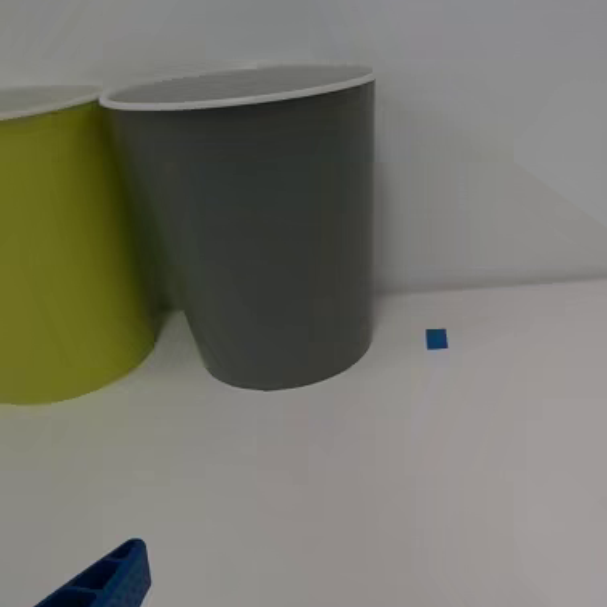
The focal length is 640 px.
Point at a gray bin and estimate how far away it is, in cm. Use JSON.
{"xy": [267, 241], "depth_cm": 45.1}
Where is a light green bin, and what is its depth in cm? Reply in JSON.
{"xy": [58, 254], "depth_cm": 48.0}
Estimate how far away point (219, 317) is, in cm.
49.5
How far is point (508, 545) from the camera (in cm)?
37.0
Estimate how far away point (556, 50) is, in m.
0.549
